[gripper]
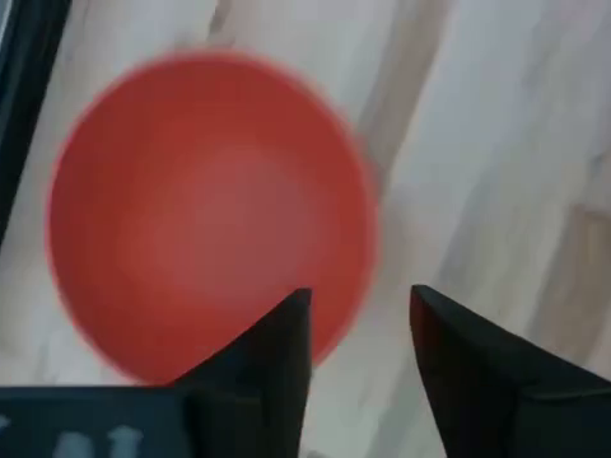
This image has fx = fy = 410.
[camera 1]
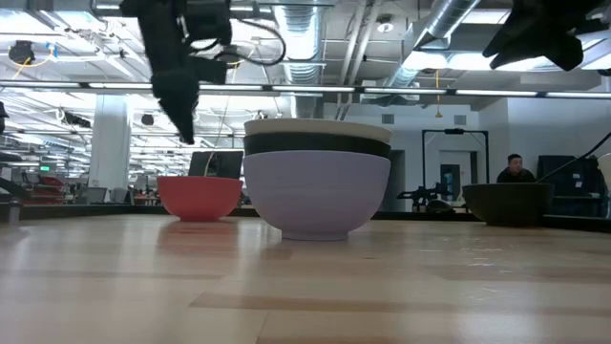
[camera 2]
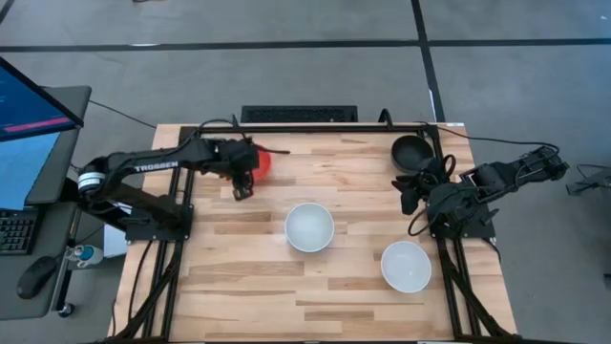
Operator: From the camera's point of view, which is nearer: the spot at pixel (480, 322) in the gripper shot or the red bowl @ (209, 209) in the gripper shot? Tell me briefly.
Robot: the spot at pixel (480, 322) in the gripper shot
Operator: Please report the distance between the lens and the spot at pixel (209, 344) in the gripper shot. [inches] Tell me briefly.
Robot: Somewhere near 8.5 inches.
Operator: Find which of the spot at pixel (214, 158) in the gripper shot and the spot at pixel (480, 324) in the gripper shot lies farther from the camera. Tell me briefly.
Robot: The farther one is the spot at pixel (214, 158) in the gripper shot.
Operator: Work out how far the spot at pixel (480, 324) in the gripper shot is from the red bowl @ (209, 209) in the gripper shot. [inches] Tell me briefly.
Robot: About 7.5 inches apart.
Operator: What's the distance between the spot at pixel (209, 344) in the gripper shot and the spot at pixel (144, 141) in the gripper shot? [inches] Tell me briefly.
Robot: Roughly 4.3 inches in a straight line.
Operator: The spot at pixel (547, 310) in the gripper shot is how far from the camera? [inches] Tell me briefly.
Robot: Estimated at 8.4 inches.
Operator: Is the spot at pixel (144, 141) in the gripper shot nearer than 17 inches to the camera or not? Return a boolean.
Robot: true
